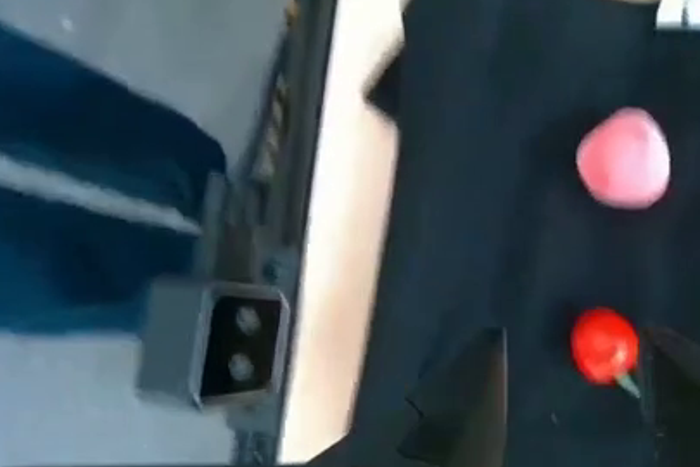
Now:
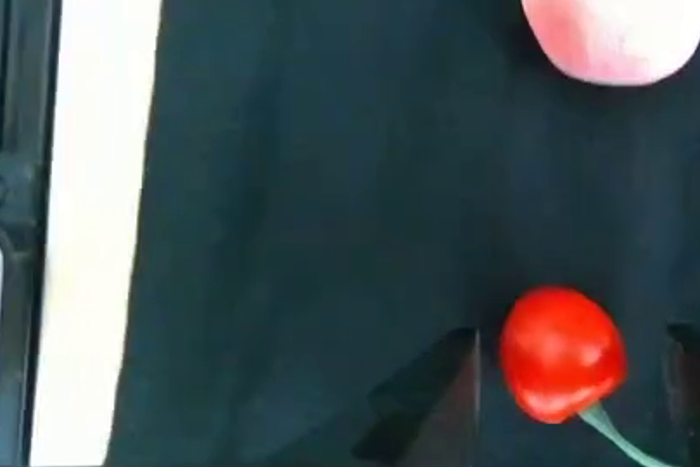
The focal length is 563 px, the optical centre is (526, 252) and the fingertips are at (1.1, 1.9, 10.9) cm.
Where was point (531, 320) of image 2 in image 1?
[588, 325]
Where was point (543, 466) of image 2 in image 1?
[598, 411]
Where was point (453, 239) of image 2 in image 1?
[543, 285]
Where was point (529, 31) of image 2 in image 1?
[582, 181]
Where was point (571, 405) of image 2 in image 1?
[612, 374]
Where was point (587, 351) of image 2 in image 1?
[619, 343]
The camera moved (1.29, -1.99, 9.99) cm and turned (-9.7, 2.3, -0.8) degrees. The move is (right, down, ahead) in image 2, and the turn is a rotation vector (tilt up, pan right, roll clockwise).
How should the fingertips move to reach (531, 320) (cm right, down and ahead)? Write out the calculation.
Match in image 1: (588, 325)
Lens distortion: small
Corrected for the turn = (588, 325) rotated by (9.7, -2.3, 0.8) degrees = (564, 230)
Shift in y = 230 - 320 = -90 px
Pixels from centre = 230 - 252 = -22 px
Depth = (focal length * move down - pixels from centre * move ahead) / shift = (563 * (-1.99) - (-22) * 9.99) / (-90) = (-1120.37 - (-219.78)) / (-90) = -900.59 / (-90) = 10.0 cm
Right of the camera = (x - centre x) * depth / focal length = (531 - 526) * 10.0 / 563 = 0.1 cm
Down from the camera = (y - centre y) * depth / focal length = (320 - 252) * 10.0 / 563 = 1.2 cm
Offset = (right, down, depth) - fingertips = (0.1, 1.2, 10.0) - (1.1, 1.9, 10.9) = (-1.0, -0.7, -0.9) cm
Between the fingers? yes
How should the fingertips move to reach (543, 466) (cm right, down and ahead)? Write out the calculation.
Match in image 1: (598, 411)
Lens distortion: small
Corrected for the turn = (598, 411) rotated by (9.7, -2.3, 0.8) degrees = (572, 312)
Shift in y = 312 - 466 = -154 px
Pixels from centre = 312 - 252 = 60 px
Depth = (focal length * move down - pixels from centre * move ahead) / shift = (563 * (-1.99) - 60 * 9.99) / (-154) = (-1120.37 - 599.4) / (-154) = -1719.77 / (-154) = 11.2 cm
Right of the camera = (x - centre x) * depth / focal length = (543 - 526) * 11.2 / 563 = 0.3 cm
Down from the camera = (y - centre y) * depth / focal length = (466 - 252) * 11.2 / 563 = 4.3 cm
Offset = (right, down, depth) - fingertips = (0.3, 4.3, 11.2) - (1.1, 1.9, 10.9) = (-0.8, 2.4, 0.3) cm
Between the fingers? no
